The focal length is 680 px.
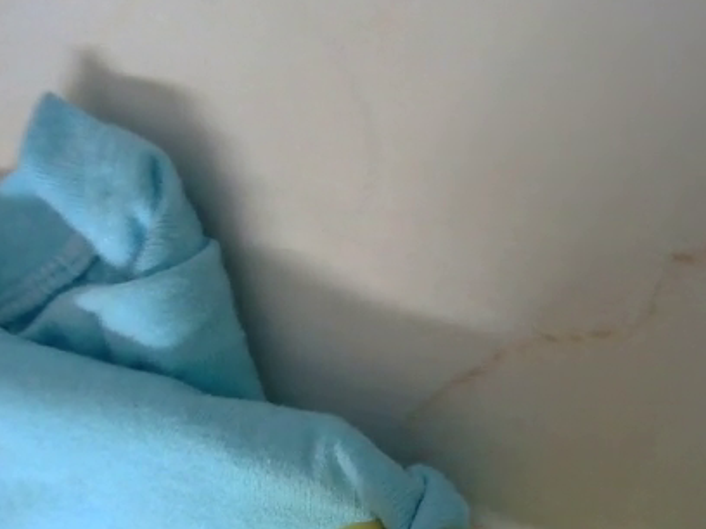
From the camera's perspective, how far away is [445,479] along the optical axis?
9.2 cm

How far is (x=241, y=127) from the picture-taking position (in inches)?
3.94

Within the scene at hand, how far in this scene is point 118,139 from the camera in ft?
0.357

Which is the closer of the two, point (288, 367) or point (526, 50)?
point (526, 50)

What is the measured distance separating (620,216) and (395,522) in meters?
0.048

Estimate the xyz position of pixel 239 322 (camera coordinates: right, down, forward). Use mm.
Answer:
(-19, 10, 114)

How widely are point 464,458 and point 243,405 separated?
34 millimetres

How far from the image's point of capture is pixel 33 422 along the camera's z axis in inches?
4.49

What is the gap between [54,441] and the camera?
113 mm

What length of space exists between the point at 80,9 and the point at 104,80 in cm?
1.1

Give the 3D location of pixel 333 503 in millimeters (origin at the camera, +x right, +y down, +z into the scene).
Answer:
(-3, 33, 90)

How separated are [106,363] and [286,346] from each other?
3.1 centimetres

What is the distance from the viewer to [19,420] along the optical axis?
4.54 inches

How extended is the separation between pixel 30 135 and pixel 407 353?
0.072 metres

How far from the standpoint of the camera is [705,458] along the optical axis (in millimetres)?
73

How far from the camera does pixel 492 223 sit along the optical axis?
8.1 cm

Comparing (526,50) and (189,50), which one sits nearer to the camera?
(526,50)

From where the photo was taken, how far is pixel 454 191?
82 millimetres

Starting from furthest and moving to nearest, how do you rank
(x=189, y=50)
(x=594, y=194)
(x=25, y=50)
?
(x=25, y=50)
(x=189, y=50)
(x=594, y=194)

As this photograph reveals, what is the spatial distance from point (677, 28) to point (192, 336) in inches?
3.04

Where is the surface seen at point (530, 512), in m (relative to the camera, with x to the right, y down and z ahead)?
(0.024, 0.034, 0.090)

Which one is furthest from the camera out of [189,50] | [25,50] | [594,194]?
[25,50]
